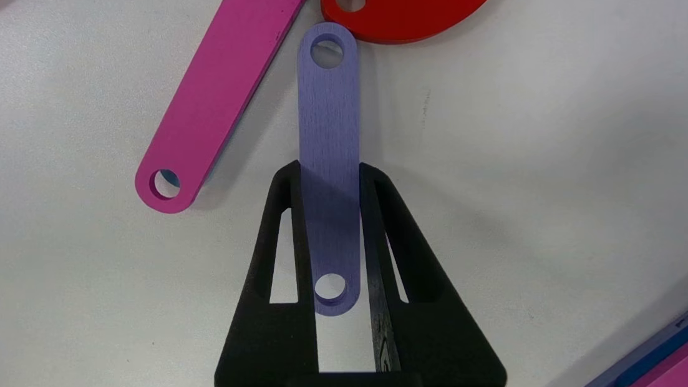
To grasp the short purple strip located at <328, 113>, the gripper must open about 16 mm.
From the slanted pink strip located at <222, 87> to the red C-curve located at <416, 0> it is 63 mm.
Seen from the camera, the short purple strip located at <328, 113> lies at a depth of 113 mm.
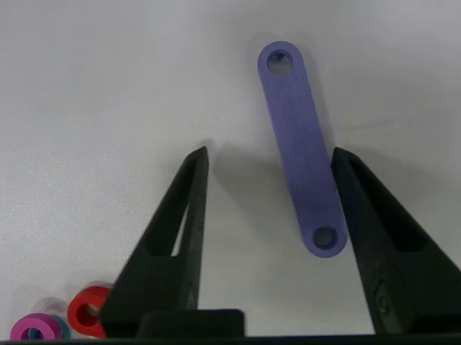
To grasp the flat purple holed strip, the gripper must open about 18 mm.
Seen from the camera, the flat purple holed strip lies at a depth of 124 mm.
